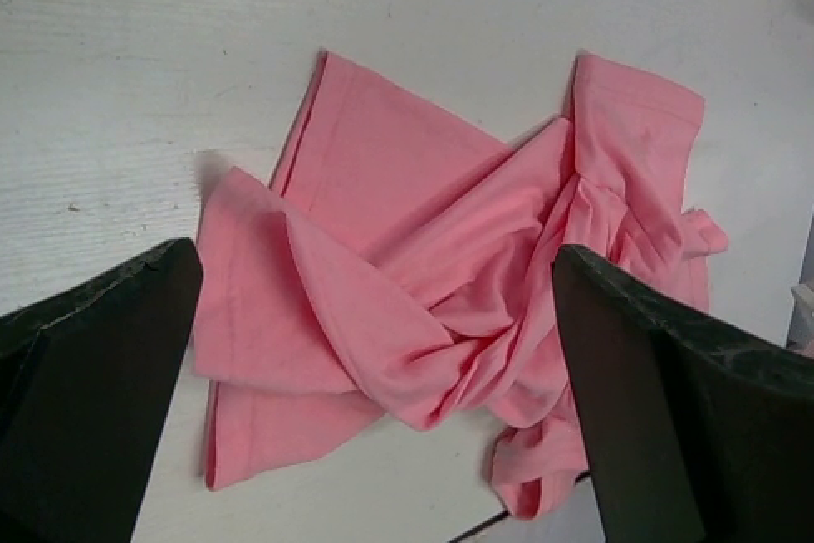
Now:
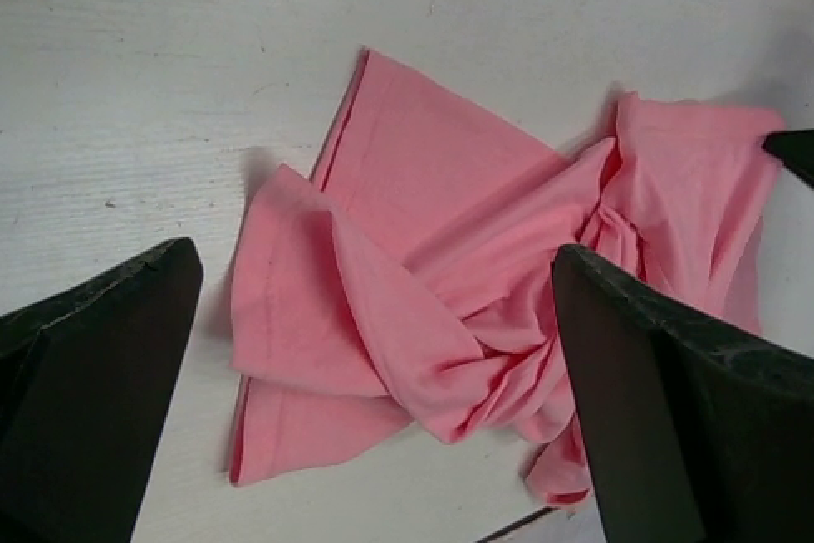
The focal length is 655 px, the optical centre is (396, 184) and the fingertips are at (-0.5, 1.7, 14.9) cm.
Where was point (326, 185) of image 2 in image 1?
[288, 185]
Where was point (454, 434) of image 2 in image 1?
[427, 420]
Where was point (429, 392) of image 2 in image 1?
[398, 383]
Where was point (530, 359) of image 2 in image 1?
[499, 341]
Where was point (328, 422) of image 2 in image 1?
[300, 419]
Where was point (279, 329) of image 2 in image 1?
[243, 331]
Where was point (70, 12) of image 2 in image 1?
[30, 16]
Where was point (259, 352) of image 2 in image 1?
[223, 356]
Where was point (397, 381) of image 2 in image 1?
[365, 374]
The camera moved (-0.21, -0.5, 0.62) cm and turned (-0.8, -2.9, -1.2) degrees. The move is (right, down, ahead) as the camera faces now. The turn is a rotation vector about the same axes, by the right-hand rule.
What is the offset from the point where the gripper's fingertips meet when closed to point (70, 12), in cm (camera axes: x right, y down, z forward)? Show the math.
Same point in image 1: (30, 16)
Lens distortion: small
Without the rotation = (30, 16) rotated by (0.8, 2.9, 1.2) degrees = (75, 4)
Parallax in y = 4 − 12 = -8 px, too small to triangulate
Estimated depth ≈ 22.9 cm
Right of the camera = (x − centre x) × depth / focal length = (70 − 396) × 22.9 / 655 = -11.4 cm
Down from the camera = (y − centre y) × depth / focal length = (12 − 184) × 22.9 / 655 = -6.0 cm
From the fingertips = (right, down, depth) − fingertips = (-11.4, -6.0, 22.9) − (-0.5, 1.7, 14.9) = (-10.9, -7.7, 8.0) cm
Would closing now pinch that exact spot? no
